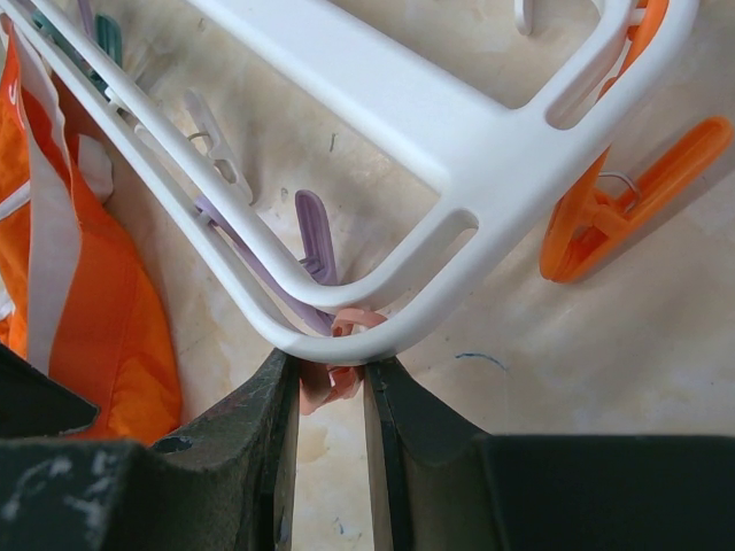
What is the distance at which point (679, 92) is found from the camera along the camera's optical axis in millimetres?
145

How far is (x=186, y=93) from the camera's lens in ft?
0.781

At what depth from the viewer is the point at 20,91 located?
245 millimetres

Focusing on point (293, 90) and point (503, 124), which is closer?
point (503, 124)

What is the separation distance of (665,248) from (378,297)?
0.088m

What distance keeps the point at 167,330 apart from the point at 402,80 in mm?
180

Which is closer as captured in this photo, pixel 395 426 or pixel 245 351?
pixel 395 426

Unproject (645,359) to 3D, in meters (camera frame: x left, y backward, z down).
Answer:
(-0.082, -0.148, 0.025)

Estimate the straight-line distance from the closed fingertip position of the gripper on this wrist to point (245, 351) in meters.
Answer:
0.092

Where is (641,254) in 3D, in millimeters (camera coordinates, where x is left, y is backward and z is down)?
(-81, -149, -6)

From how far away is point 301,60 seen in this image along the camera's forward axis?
0.153m

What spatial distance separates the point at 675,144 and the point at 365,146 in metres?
0.104

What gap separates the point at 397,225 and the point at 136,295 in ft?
0.475

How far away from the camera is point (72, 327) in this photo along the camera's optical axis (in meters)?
0.234

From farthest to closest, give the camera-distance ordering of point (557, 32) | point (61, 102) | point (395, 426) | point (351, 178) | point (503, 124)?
point (61, 102) > point (351, 178) > point (557, 32) > point (503, 124) > point (395, 426)

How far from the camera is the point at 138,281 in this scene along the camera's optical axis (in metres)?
0.250

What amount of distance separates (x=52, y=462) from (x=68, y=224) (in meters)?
0.249

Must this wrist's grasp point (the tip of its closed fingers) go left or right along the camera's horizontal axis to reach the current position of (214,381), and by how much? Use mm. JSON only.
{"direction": "left", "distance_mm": 65}

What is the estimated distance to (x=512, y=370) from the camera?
167 mm

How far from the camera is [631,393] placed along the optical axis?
149mm

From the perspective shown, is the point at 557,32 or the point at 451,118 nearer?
the point at 451,118

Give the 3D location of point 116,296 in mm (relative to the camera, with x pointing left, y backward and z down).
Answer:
(126, -243, 11)

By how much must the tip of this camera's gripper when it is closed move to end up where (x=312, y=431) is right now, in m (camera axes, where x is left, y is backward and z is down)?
(0.014, -0.058, 0.044)

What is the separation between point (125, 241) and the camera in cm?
25.7

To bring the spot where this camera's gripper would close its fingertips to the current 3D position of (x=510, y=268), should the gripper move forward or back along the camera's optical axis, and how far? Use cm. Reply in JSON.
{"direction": "forward", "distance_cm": 1.9}

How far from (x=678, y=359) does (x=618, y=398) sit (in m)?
0.020

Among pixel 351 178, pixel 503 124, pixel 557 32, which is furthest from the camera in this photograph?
pixel 351 178
